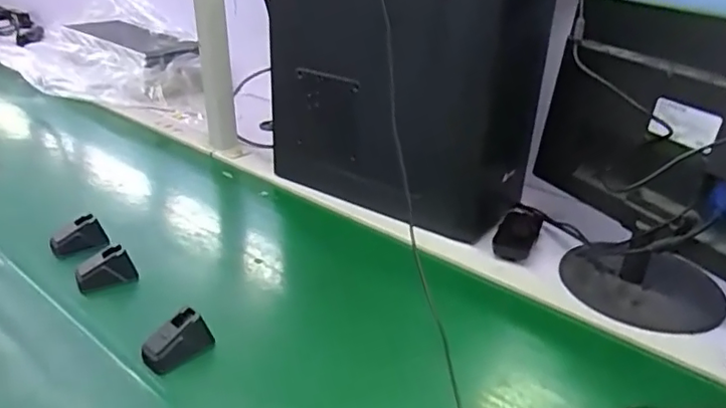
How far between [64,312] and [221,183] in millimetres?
395

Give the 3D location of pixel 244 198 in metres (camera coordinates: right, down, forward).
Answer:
(-0.198, -0.009, 0.990)

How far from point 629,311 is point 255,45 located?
3.315 feet

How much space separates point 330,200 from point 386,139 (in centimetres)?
15.1

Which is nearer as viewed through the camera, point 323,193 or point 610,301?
point 610,301

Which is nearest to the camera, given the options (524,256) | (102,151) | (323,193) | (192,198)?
(524,256)

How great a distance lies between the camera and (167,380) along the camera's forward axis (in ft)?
1.98

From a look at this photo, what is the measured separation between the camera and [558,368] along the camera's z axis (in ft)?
1.98

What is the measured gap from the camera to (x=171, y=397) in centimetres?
59.8

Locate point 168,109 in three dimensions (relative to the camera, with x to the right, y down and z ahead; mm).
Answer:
(-435, -212, 1323)

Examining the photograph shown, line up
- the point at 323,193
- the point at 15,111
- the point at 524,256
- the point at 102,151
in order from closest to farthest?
the point at 524,256 < the point at 323,193 < the point at 102,151 < the point at 15,111

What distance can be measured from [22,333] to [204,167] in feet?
1.57

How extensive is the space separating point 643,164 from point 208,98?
1.04 meters

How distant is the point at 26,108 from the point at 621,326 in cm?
139.9

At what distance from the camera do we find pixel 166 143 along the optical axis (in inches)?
47.40

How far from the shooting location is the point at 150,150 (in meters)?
1.21

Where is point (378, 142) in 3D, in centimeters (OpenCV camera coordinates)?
(2.2, -8.8, 84.7)

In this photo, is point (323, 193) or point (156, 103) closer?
point (323, 193)

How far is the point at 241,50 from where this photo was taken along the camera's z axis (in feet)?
4.51

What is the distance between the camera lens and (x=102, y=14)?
1710 mm

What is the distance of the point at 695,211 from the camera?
66.0 centimetres

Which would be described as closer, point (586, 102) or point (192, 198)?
point (586, 102)

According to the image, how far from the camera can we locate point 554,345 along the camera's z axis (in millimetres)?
632
